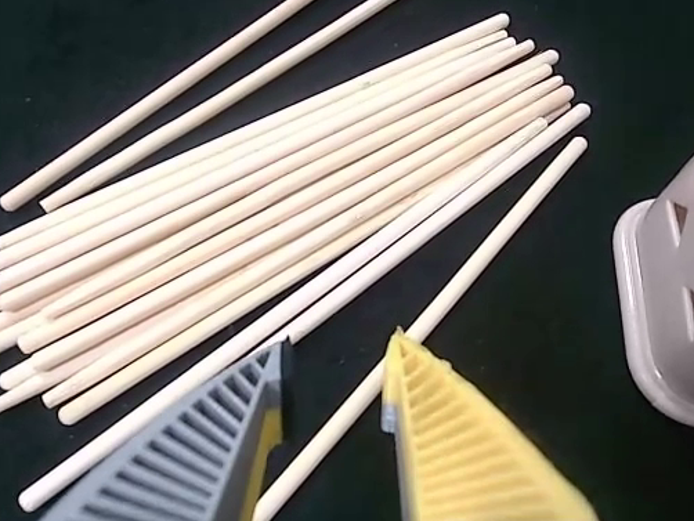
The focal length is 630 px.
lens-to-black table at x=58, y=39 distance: 8.7 inches
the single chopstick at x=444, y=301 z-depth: 7.4 inches
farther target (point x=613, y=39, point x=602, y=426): point x=613, y=39
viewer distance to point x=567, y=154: 8.4 inches
